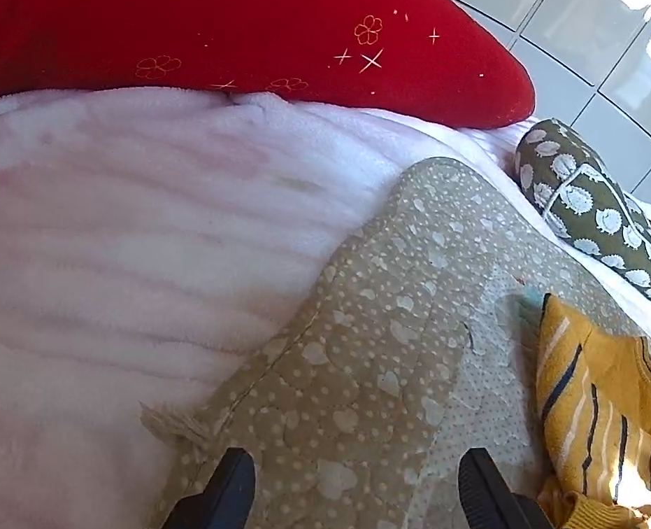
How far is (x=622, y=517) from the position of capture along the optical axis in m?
0.15

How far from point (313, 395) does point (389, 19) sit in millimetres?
356

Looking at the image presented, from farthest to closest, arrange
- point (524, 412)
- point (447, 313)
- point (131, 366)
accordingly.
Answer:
point (447, 313) > point (524, 412) > point (131, 366)

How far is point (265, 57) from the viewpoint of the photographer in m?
0.35

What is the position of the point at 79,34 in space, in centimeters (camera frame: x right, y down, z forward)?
(-17.9, -17.7, 24.6)

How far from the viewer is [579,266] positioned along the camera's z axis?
39.4cm

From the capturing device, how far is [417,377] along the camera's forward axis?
212 millimetres

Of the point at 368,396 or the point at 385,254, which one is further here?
the point at 385,254

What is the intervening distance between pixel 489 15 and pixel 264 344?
2.03m

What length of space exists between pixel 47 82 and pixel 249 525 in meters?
0.34

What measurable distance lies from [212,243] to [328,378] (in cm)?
9.9

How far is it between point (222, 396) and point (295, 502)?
5.0 centimetres

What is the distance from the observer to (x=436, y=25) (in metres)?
0.41

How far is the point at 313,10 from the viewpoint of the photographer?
1.064ft

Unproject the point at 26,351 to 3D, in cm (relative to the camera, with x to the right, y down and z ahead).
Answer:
(-12.2, 2.9, 14.1)

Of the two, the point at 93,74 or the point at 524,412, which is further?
the point at 93,74

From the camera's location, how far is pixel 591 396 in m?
0.24

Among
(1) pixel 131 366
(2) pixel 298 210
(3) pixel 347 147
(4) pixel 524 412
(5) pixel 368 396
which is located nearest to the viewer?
(1) pixel 131 366

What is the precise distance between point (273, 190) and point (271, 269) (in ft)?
0.31

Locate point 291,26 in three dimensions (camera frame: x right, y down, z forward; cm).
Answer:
(-3.2, -20.6, 33.0)

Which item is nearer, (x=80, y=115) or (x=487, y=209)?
(x=80, y=115)

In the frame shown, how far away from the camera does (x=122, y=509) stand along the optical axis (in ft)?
0.38

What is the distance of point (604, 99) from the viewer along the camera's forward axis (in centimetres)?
153.5
